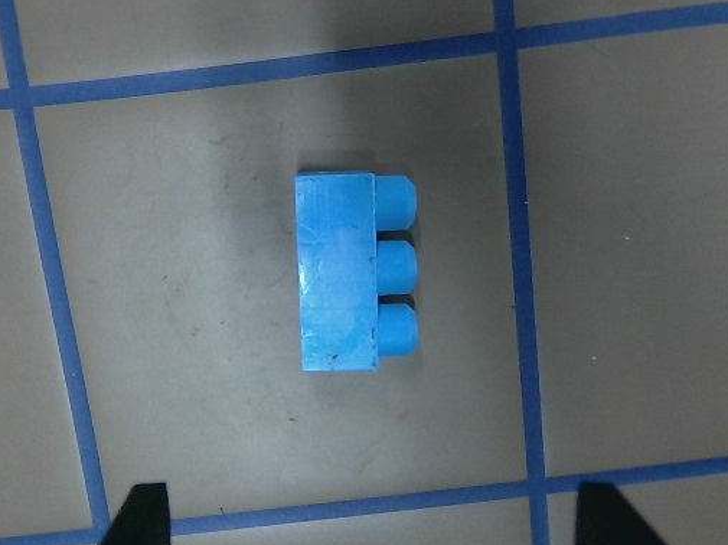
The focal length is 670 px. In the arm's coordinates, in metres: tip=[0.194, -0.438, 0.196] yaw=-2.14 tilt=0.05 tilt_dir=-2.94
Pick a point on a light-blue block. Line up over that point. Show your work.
Light-blue block: pixel (348, 268)
Going straight down, the gripper lands at: (342, 324)
Error right in the image: about 0.003 m
Error up in the image: about 0.027 m
Image right, in the arm's axes = (cos(yaw), sin(yaw)) = (cos(-2.14), sin(-2.14)) = (-0.539, -0.842)
Image up, in the arm's axes = (-sin(yaw), cos(yaw)) = (0.842, -0.539)
Move = error right * image right + error up * image up = 0.003 * (-0.539, -0.842) + 0.027 * (0.842, -0.539) = (0.021, -0.017) m
New position = tip + move = (0.194, -0.438) + (0.021, -0.017) = (0.215, -0.455) m
Distance to move = sqrt(0.021^2 + (-0.017)^2) = 0.027 m
Lined up to begin with (within 0.02 m)? 0.027 >= 0.02, so no
